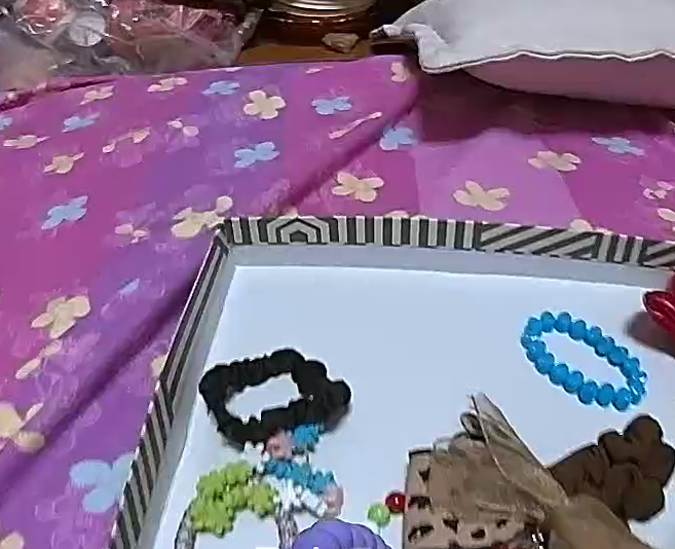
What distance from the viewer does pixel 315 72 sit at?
0.628 m

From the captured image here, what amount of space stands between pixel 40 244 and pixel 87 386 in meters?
0.178

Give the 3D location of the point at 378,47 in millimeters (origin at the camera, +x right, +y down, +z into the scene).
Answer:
(52, -291, 769)

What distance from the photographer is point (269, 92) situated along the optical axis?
1.902ft

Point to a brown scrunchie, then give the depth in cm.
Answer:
[622, 476], 23.6 cm

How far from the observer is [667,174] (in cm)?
48.0

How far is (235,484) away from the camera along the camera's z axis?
251mm

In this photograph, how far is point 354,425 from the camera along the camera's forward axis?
29.0 centimetres

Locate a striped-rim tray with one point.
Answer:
(349, 232)

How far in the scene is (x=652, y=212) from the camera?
17.11 inches

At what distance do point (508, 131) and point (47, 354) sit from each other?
39.7 cm

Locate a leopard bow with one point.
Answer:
(562, 527)

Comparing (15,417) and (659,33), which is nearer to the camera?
(15,417)

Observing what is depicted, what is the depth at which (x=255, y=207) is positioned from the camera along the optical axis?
0.400m

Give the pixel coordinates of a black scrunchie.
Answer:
(275, 392)

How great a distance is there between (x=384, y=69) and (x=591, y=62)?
224mm

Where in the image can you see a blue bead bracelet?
(580,358)

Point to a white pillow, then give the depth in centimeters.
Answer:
(603,41), 45.2 centimeters

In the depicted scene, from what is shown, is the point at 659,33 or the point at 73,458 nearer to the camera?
the point at 73,458

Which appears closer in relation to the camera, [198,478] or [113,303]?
[198,478]

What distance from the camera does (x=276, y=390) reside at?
0.308 meters

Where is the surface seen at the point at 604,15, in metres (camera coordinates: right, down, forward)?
(0.221, -0.228, 0.472)

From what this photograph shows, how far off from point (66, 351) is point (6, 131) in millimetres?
389
